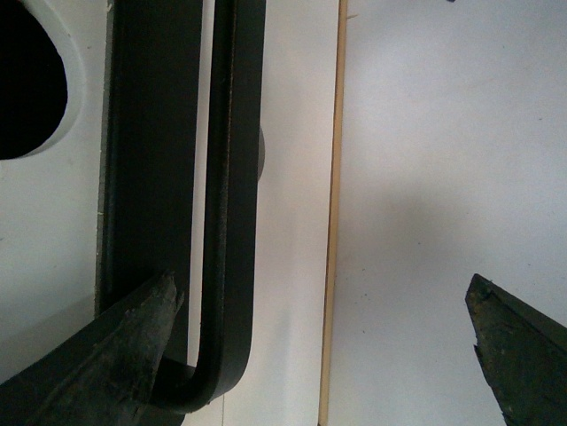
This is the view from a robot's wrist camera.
how far left right up down to get on the long black bar handle @ <235, 177>
(A) left 2 cm, up 4 cm
(B) right 2 cm, up 4 cm
(C) left 2 cm, down 4 cm
(D) right 2 cm, down 4 cm
A
How far are the gripper fingertips from the drawer @ <53, 223>?
(A) 18 cm
(B) 11 cm
(C) 7 cm
C
Give me the depth of the long black bar handle @ <235, 177>.
(A) 8 cm
(B) 31 cm
(C) 20 cm
(D) 13 cm
A
